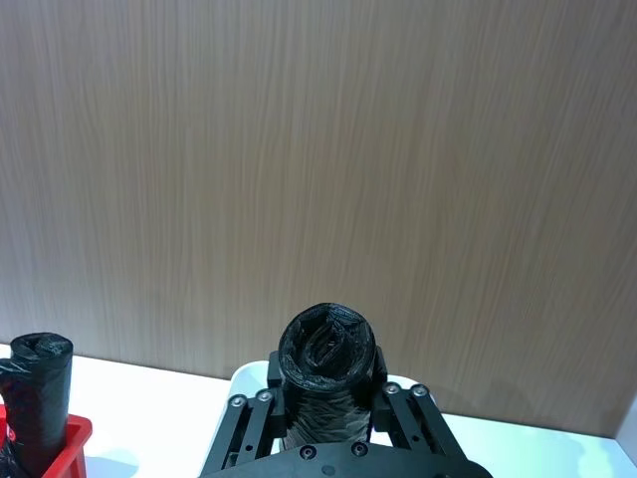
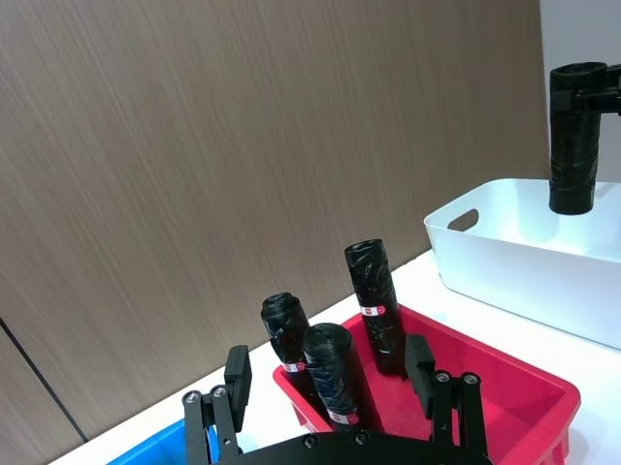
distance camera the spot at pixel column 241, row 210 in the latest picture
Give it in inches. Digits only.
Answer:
22.0
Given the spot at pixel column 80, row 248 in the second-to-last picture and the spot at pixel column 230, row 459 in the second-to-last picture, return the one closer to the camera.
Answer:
spot at pixel column 230, row 459 in the second-to-last picture
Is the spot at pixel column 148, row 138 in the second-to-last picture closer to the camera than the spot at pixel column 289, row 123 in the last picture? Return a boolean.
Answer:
true
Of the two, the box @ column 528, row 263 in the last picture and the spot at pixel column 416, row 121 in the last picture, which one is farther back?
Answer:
spot at pixel column 416, row 121 in the last picture
